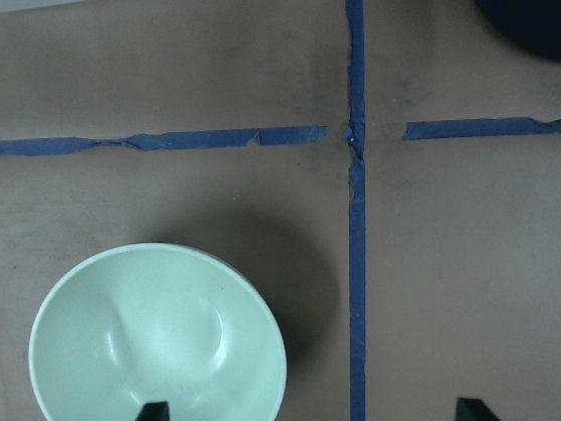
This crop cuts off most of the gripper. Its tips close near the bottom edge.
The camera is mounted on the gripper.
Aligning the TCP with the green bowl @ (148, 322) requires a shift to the left.
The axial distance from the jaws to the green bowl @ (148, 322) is 13.1 centimeters.
